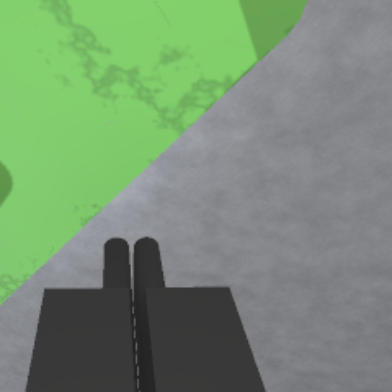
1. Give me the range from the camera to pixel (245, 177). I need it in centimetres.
95.9cm.
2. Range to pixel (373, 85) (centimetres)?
80.7cm.
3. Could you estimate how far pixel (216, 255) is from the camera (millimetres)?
1129mm.
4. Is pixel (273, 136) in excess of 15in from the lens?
Yes.
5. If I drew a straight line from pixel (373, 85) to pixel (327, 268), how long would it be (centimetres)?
45.7cm.
